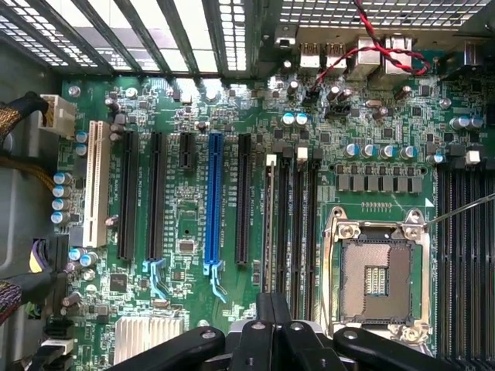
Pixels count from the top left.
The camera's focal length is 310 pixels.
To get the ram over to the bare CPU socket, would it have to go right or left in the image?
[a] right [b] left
[a]
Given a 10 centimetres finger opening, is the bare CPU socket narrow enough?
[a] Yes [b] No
[a]
